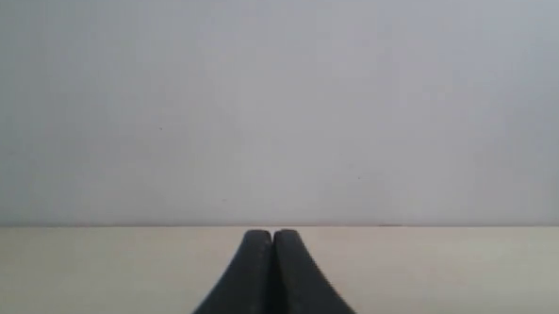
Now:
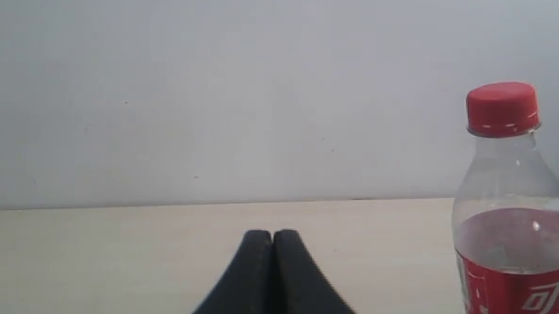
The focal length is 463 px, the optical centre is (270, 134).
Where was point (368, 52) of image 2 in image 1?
[394, 81]
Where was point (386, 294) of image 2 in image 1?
out of view
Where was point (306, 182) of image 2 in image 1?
[332, 206]
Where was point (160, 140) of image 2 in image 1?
[190, 163]
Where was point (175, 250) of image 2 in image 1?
[204, 272]
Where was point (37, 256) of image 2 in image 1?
[73, 274]
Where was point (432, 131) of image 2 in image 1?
[458, 159]
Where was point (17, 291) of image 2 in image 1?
[55, 310]
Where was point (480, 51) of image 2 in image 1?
[508, 81]
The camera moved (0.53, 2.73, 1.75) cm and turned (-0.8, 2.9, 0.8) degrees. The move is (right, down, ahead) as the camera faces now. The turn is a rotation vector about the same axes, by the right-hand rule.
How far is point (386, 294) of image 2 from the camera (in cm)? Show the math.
Match in image 1: out of view, so can't triangulate
Estimated depth ≈ 49.6 cm
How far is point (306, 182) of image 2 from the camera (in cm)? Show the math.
Match in image 1: (332, 206)
Lens distortion: small
Without the rotation = (332, 206) rotated by (0.8, -2.9, -0.8) degrees = (309, 198)
Parallax in y = 198 − 182 = 16 px
Pixels from centre = 198 − 134 = 64 px
Depth = (focal length × move down − pixels from centre × move ahead) ÷ parallax = (463 × 2.73 − 64 × 1.75) ÷ 16 = (1263.99 − 112) ÷ 16 = 1151.99 ÷ 16 = 72.0 cm
